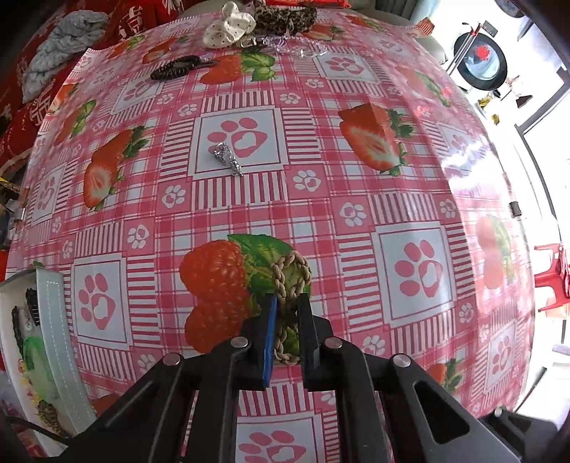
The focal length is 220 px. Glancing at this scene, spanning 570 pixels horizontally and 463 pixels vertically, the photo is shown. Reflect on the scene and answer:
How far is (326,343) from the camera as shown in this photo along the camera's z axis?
7.7cm

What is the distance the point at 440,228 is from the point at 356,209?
80mm

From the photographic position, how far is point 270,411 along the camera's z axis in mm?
114

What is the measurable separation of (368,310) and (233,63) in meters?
0.282

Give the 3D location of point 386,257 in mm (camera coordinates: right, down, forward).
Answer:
(70, 10, 143)

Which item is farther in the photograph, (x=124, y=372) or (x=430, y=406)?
(x=124, y=372)

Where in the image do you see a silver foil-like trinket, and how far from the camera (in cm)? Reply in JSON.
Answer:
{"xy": [227, 157], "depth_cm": 15.3}

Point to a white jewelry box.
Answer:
(54, 338)

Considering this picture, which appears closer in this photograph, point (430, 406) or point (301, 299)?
point (430, 406)

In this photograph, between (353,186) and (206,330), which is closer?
(206,330)

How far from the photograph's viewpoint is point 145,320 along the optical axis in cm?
12.2

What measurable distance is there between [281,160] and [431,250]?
13.6cm

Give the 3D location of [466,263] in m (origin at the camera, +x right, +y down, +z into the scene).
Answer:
(0.159, 0.018, 0.146)

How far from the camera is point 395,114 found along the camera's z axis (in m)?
0.179

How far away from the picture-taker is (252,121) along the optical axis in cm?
16.3

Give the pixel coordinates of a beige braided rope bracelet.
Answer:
(289, 274)

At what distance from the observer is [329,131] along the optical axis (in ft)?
0.542

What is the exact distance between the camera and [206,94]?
6.67 inches

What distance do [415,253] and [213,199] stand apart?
152mm

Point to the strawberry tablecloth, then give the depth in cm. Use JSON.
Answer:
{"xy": [356, 199], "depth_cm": 15.2}

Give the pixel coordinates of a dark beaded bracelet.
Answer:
[174,68]

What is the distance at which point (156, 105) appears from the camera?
165 millimetres
